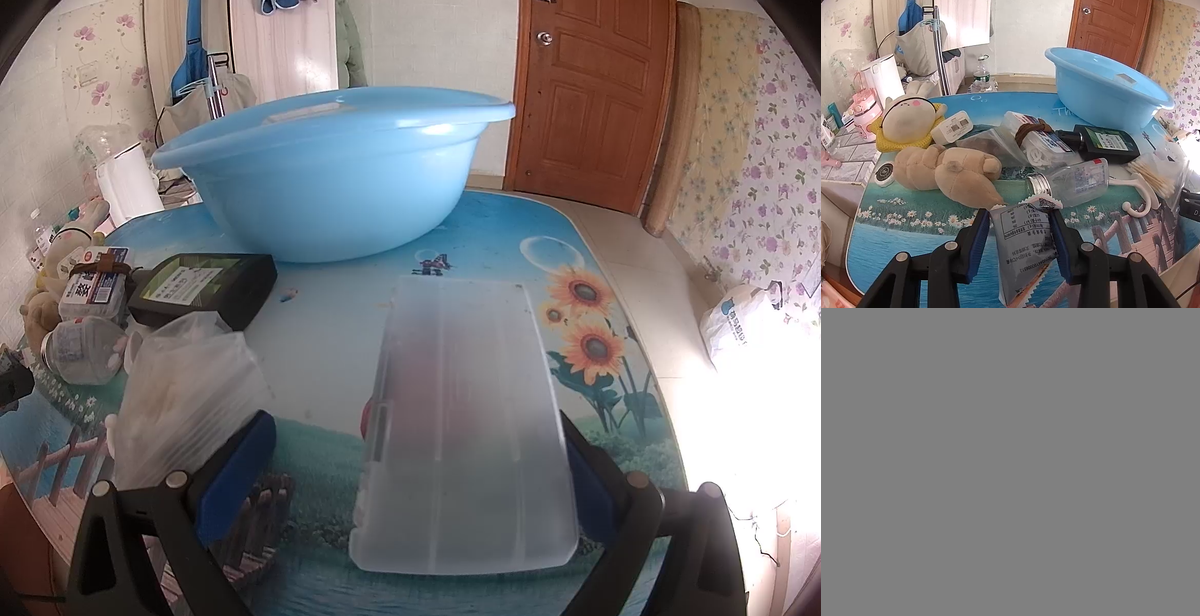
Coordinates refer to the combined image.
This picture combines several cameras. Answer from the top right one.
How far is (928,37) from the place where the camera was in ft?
2.023

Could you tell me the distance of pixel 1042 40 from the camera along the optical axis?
135.4 centimetres

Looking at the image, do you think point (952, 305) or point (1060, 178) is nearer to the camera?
point (952, 305)

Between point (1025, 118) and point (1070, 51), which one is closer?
point (1025, 118)

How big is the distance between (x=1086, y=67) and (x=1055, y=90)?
53.36 inches

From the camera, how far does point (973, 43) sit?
890mm

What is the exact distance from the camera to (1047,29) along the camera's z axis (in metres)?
1.267

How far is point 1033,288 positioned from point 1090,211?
10.6 cm

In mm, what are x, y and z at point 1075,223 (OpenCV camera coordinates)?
(62, 65, 144)

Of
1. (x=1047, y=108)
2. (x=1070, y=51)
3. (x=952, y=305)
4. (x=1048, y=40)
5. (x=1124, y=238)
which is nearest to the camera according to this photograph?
(x=952, y=305)

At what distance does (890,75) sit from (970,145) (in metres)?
0.469

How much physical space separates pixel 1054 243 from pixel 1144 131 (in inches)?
12.80

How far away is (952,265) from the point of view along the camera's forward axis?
0.206 feet

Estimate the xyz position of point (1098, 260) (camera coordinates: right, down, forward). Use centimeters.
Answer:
(4.0, 4.7, 5.9)

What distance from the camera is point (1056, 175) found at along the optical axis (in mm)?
141

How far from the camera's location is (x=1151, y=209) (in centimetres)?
14.9

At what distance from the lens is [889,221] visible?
0.137 m
